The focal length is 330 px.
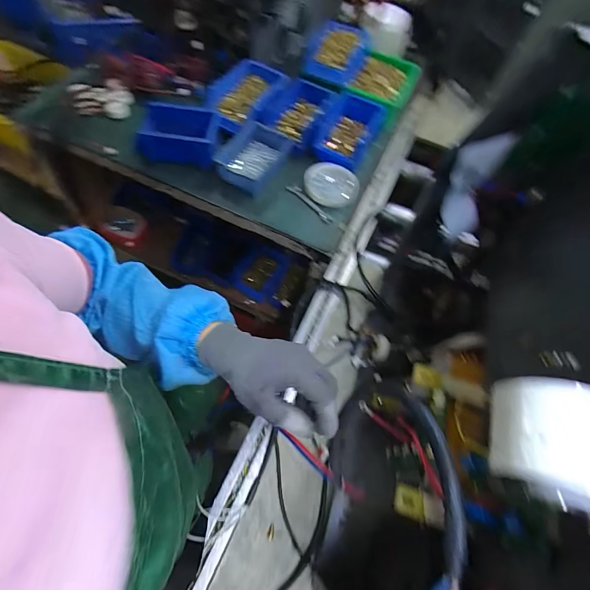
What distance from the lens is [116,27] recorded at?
4.195ft

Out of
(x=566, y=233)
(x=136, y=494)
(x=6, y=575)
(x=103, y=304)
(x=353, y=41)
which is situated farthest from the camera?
(x=353, y=41)

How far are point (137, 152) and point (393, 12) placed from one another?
2.317 ft

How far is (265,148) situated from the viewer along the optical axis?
0.75m

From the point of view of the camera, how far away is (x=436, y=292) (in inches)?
21.02

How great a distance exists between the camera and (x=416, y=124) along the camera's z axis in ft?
3.03

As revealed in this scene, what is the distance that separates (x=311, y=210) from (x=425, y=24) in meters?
0.92

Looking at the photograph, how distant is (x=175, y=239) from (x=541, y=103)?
3.201 feet

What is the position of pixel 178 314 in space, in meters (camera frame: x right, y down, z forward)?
(-0.117, 0.019, 0.331)

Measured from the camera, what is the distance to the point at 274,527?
0.44 meters

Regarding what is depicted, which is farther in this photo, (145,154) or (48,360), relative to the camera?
(145,154)

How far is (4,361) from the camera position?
0.17 m

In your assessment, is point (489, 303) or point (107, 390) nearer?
point (107, 390)

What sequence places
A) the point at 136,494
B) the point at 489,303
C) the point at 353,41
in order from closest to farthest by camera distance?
the point at 136,494, the point at 489,303, the point at 353,41

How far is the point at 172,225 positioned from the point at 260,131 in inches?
19.42

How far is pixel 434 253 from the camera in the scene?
1.654 feet

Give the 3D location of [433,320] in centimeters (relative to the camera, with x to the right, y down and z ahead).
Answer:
(22.4, 4.1, 54.0)

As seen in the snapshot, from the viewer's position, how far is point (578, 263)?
0.43m

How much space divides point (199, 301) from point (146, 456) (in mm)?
163

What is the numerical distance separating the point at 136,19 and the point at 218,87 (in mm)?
729

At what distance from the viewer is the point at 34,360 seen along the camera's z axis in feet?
0.61

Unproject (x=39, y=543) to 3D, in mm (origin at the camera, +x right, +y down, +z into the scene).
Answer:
(-126, 123, 163)

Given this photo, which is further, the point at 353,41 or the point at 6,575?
the point at 353,41
